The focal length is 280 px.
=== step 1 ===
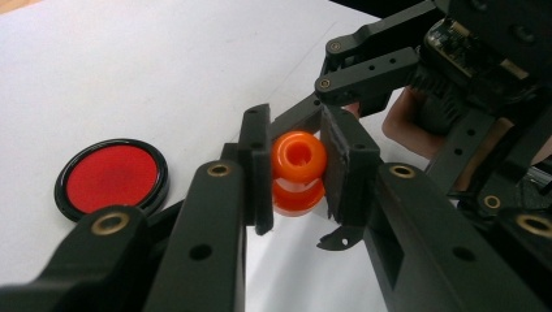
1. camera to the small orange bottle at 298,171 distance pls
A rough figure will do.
The small orange bottle at 298,171 sits about 102 millimeters away.
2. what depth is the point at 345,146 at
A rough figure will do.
Estimated at 86 millimeters.
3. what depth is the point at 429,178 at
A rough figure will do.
76 millimeters.
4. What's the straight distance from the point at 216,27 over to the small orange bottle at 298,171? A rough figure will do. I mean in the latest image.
302 millimeters or so.
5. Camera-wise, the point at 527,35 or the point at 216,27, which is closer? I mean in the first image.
The point at 527,35 is closer.
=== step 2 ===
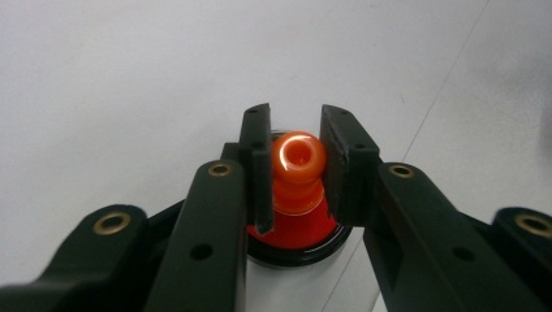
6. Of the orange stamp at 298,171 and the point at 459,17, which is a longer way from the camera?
The point at 459,17, it's more distant.
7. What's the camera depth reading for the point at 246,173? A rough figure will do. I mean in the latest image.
That's 81 millimeters.
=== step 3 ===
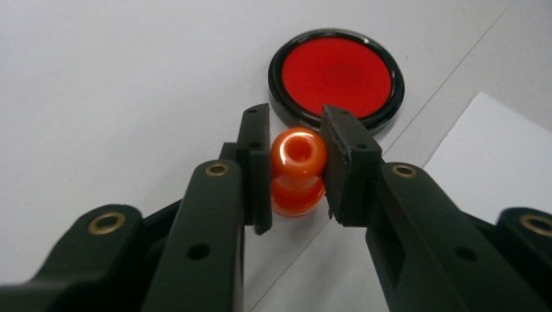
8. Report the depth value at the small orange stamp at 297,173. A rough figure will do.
I'd say 96 millimeters.
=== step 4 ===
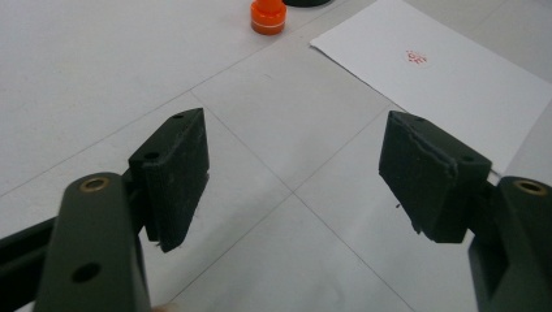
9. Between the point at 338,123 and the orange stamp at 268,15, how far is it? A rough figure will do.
Just about 94 millimeters.
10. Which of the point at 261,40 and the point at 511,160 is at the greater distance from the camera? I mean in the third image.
That's the point at 261,40.
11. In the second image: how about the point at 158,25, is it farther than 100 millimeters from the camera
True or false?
True.
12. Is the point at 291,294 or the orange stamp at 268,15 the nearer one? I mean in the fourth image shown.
The point at 291,294 is closer.
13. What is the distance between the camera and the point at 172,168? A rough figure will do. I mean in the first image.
213 millimeters or so.
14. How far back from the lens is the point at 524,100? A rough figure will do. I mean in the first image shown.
Maybe 116 millimeters.
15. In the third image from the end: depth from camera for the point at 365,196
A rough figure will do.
Approximately 84 millimeters.
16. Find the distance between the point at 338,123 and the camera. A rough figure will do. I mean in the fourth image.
It's 171 millimeters away.
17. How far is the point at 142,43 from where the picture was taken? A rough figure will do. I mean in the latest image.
Looks like 192 millimeters.
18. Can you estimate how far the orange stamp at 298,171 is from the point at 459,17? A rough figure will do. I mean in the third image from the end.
roughly 273 millimeters
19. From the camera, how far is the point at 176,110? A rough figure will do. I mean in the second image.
It's 160 millimeters away.
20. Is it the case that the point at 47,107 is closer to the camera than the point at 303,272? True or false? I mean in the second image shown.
False.
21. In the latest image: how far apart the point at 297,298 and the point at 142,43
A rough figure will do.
Just about 185 millimeters.
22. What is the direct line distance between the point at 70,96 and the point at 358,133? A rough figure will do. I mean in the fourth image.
Somewhere around 171 millimeters.
